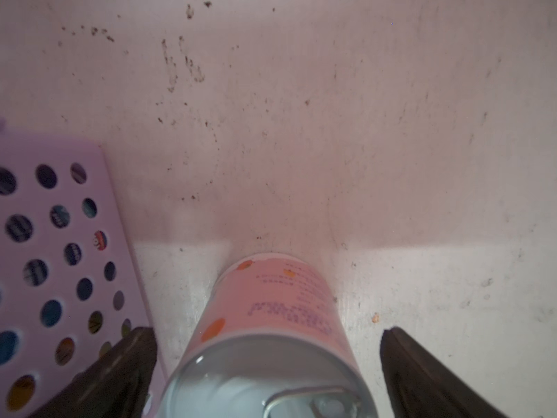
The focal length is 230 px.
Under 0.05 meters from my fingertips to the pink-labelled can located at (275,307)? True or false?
True
